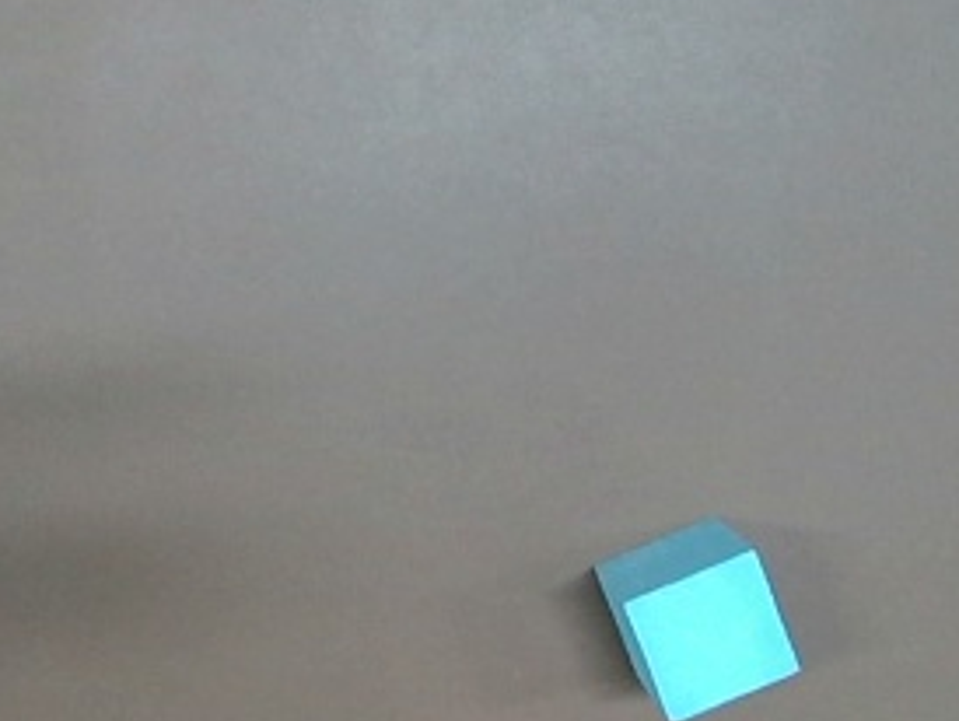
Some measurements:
Question: the blue foam cube located at 694,600 how wide
In cm, please. Digits only.
Answer: 6.6

Question: Along the viewing direction, how far away is the blue foam cube located at 694,600 (cm)? Digits only.
Answer: 58.0

